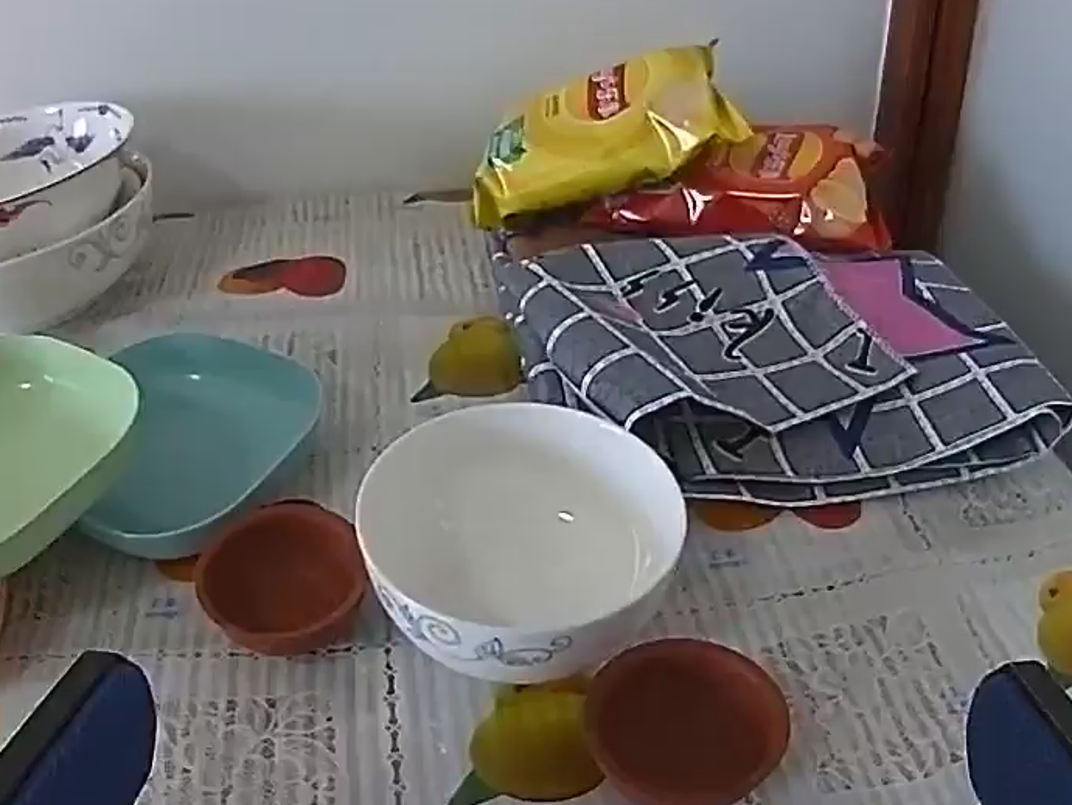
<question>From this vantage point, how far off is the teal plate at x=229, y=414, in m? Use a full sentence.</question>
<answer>Looking through the camera, the teal plate at x=229, y=414 is about 0.465 m away.</answer>
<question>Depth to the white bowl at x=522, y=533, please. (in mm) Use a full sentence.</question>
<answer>Along the camera's viewing axis, the white bowl at x=522, y=533 is 385 mm out.</answer>
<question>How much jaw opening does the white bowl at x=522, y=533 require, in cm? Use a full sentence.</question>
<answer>Side to side, the width of the white bowl at x=522, y=533 is about 12.0 cm.</answer>
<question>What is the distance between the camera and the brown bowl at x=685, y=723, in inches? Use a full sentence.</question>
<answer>The brown bowl at x=685, y=723 is at a depth of 12.4 in.</answer>
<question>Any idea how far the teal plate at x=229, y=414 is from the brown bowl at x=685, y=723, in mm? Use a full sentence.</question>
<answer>In the real scene, the teal plate at x=229, y=414 and the brown bowl at x=685, y=723 are separated by 279 mm, point to point.</answer>
